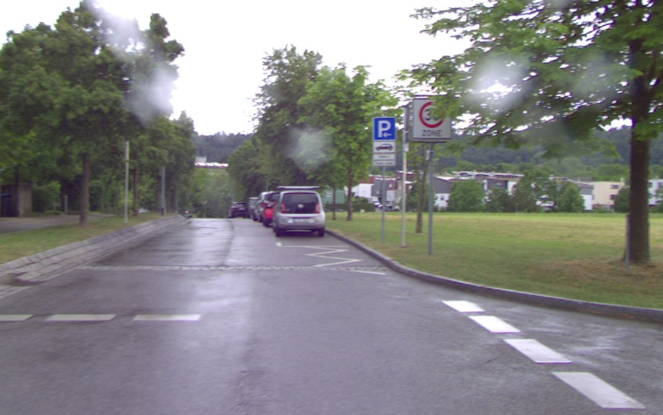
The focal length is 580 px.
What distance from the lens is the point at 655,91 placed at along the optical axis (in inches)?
389

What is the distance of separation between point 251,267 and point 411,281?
2947 mm

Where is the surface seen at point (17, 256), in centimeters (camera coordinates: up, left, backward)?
(-84, 549, -960)

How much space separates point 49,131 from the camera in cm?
1405

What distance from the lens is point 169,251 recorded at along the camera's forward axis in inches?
504

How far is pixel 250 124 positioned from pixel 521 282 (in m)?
29.6

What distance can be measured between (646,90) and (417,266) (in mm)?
4440

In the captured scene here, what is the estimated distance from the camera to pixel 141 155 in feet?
75.8

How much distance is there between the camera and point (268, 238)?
16713 mm

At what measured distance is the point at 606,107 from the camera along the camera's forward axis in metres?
10.7

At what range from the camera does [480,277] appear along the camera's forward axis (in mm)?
9344

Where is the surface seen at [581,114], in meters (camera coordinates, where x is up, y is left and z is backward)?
(1.34, -3.66, -9.23)

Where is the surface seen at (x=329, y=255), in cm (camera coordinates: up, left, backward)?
(-99, 8, -1267)

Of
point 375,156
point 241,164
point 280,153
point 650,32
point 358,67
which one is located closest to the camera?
point 650,32

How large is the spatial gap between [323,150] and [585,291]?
23393 millimetres

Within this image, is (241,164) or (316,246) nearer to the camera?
(316,246)

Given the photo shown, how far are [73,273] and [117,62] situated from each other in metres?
7.40

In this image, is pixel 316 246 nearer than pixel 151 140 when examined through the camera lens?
Yes

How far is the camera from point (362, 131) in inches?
997

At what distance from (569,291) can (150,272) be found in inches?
246

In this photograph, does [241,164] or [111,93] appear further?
[241,164]

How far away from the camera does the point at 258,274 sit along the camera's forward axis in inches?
381

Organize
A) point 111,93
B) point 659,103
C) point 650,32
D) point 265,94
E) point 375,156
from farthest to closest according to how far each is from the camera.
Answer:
1. point 265,94
2. point 375,156
3. point 111,93
4. point 659,103
5. point 650,32
